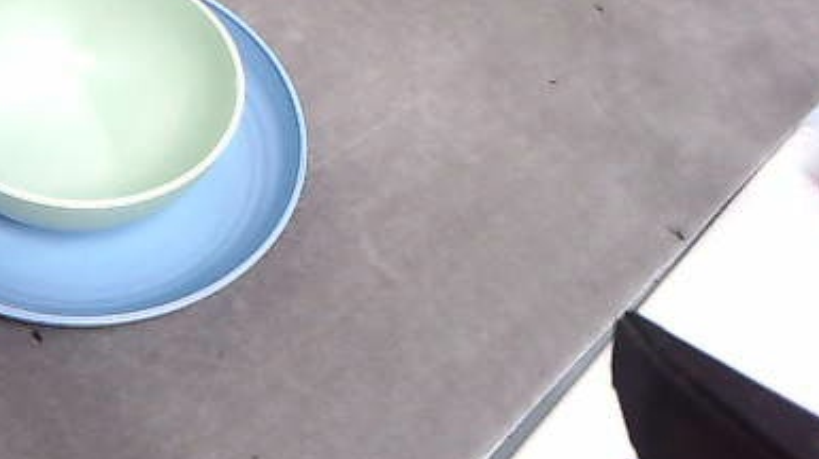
[request] Which vertical edge of the picture, left or right, is nearest to the plate at [149, 266]?
[reply] left
[request] Suppose the image is cut in two down the middle and only the left piece is saved. Is the bowl at [79, 90] in the saved piece?
[reply] yes
[request] If a hand at the photo's centre retreats from the bowl at [79, 90], does it go right or left?
[reply] right
[request] To retreat from the plate at [149, 266], should a gripper at the image's centre head left or right in the picture?
[reply] right
